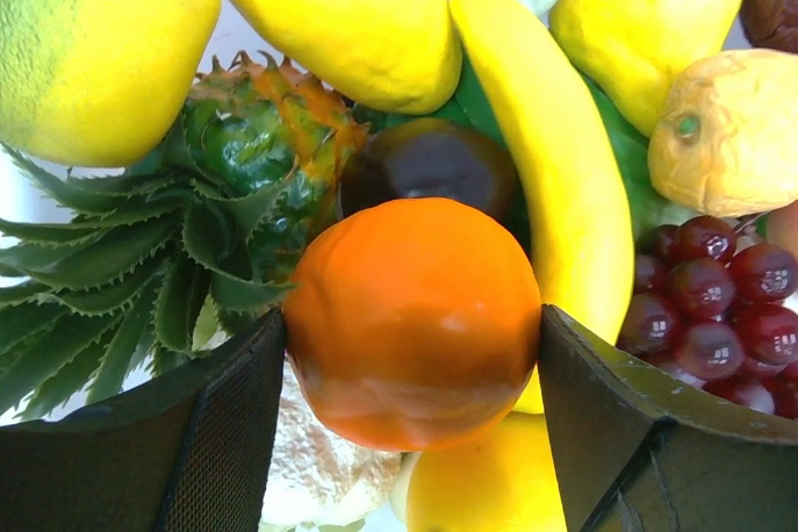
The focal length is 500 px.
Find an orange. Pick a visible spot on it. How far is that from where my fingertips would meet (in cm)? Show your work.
Where the fingertips would meet: pixel (415, 318), depth: about 14.9 cm
Orange: pixel (412, 306), depth: about 11.3 cm
Forward = object depth - fingertip depth = 11.3 - 14.9 = -3.6 cm
Right of the fingertips: about -0.1 cm
Down from the fingertips: about -0.7 cm
Distance = sqrt(forward^2 + right^2 + down^2) = sqrt((-3.6)^2 + (-0.1)^2 + (-0.7)^2) = 3.7 cm
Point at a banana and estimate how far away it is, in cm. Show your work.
Location: (543, 105)
Opposite edges: (517, 167), (608, 138)
Apparent size = sqrt((608 - 517)^2 + (167 - 138)^2) = 96 px
Actual size: about 3.0 cm
Depth = focal length * actual size / apparent size = 500 * 3.0 / 96 = 15.6 cm
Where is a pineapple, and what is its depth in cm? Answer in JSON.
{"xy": [258, 157], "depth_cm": 16.8}
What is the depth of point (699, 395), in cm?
8.4
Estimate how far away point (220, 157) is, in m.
0.165
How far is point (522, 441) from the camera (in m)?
0.168
